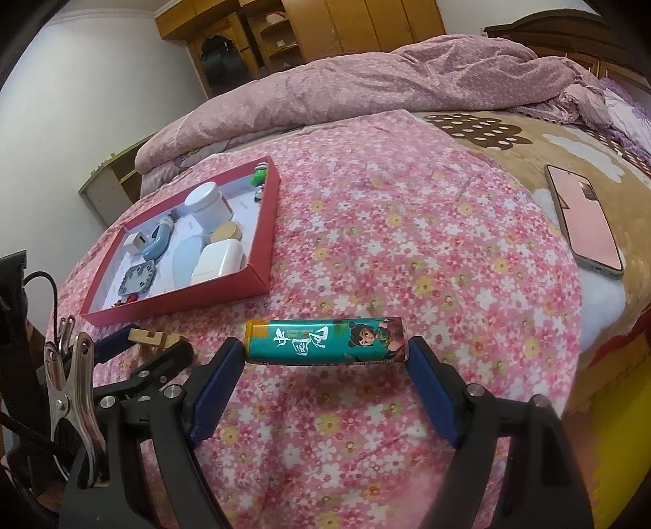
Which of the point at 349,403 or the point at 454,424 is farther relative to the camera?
the point at 349,403

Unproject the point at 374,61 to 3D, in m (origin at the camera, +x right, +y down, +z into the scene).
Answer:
(0.136, -0.605, 0.512)

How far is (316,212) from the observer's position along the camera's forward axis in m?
0.226

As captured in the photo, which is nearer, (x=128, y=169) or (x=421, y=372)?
(x=421, y=372)

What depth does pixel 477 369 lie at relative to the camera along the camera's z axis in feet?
0.353

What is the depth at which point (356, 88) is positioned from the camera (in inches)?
21.23

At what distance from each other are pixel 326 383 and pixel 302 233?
0.129 meters

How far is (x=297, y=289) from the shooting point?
0.179 metres

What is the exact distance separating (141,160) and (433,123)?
40.40 inches

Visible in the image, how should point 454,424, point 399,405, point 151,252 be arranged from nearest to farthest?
point 454,424 → point 399,405 → point 151,252

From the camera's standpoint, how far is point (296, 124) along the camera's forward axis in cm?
63.6

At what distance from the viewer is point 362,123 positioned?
434 mm

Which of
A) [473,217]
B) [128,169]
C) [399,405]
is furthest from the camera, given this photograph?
[128,169]

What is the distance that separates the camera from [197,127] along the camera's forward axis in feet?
2.141

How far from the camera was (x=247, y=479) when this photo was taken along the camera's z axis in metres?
0.108

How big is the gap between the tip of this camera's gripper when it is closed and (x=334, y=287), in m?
0.050

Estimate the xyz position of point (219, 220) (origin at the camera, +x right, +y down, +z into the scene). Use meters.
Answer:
(-0.114, -0.057, 0.248)

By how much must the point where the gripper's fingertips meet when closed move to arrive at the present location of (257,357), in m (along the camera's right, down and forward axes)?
(-0.034, 0.004, -0.015)

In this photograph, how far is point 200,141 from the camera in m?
0.675

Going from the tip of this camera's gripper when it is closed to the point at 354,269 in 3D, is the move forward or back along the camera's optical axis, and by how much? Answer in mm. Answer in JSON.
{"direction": "forward", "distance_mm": 40}

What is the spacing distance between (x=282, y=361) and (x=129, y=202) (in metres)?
1.643

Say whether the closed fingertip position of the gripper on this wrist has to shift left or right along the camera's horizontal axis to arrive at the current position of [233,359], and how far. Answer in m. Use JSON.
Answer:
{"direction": "left", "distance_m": 0.042}

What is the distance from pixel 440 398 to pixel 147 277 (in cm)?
29.9

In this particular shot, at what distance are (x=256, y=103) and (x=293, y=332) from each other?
761mm

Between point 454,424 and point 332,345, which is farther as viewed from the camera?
point 332,345

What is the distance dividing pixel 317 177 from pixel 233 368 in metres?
0.210

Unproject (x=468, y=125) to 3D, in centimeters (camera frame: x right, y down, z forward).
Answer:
(27.6, -28.8, 36.5)
